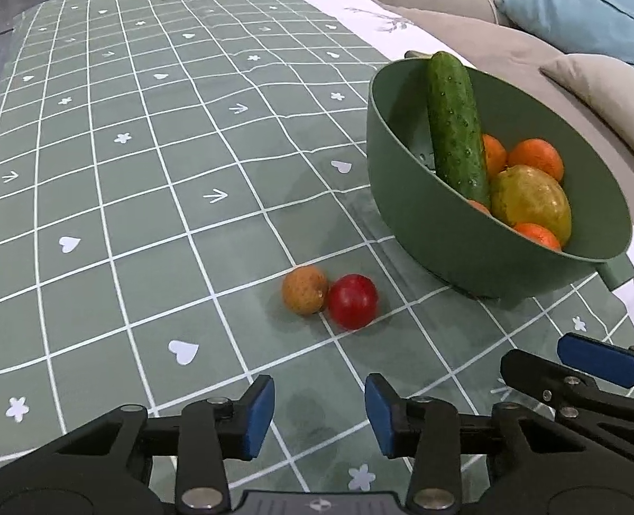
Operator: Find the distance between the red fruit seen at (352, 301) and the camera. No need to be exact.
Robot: 195 millimetres
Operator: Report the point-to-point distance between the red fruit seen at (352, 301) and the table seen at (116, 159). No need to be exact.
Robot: 201 millimetres
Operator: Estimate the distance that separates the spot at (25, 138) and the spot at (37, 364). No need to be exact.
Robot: 216 millimetres
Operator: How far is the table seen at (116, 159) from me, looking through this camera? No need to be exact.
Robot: 259 millimetres
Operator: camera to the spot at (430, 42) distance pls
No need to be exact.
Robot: 521 millimetres
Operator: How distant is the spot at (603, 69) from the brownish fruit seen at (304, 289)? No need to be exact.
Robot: 660 millimetres
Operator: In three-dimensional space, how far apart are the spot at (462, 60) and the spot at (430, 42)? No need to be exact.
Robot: 60 millimetres
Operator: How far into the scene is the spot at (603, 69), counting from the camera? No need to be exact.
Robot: 480 millimetres
